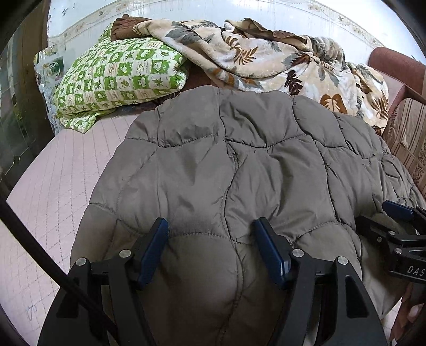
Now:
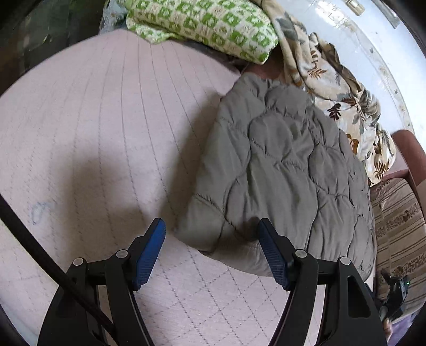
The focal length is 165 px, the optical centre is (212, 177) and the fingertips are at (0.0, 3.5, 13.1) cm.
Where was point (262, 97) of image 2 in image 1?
[153, 136]
